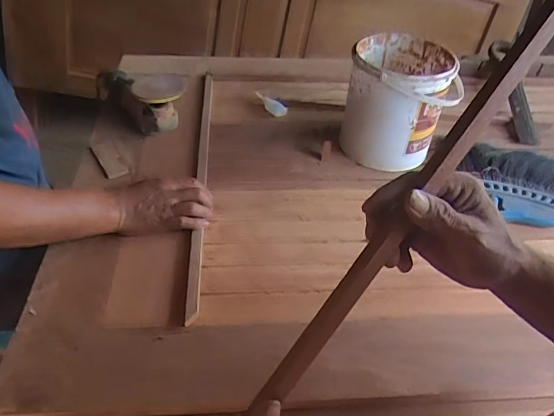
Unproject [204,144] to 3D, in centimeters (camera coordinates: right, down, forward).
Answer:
(-15.2, -13.3, 94.9)

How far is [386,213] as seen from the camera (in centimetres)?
36.5

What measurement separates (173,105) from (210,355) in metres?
0.461

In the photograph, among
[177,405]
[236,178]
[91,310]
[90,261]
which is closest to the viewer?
[177,405]

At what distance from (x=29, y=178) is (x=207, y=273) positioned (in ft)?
1.002

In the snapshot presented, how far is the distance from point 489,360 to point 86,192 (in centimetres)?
59.3

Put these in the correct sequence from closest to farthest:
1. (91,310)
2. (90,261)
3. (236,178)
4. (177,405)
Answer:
1. (177,405)
2. (91,310)
3. (90,261)
4. (236,178)

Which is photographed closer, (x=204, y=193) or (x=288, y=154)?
(x=204, y=193)

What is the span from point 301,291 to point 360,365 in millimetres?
135

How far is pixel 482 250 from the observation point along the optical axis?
344 mm

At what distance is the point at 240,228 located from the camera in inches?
28.44

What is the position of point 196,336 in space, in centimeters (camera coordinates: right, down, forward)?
(-10.2, 16.2, 57.4)

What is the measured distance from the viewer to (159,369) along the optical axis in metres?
0.542

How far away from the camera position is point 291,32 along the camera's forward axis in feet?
5.848

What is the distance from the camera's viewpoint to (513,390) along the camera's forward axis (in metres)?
0.559

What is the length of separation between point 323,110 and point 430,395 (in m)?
0.612

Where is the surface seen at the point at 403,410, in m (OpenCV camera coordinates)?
(0.151, 0.242, 0.544)

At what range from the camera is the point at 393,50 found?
0.872m

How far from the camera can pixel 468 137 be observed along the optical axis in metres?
0.350

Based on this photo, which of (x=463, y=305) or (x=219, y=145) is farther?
(x=219, y=145)

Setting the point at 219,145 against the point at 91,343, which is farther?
the point at 219,145

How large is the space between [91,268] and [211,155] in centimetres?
30.9

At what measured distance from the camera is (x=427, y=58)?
85.1 cm
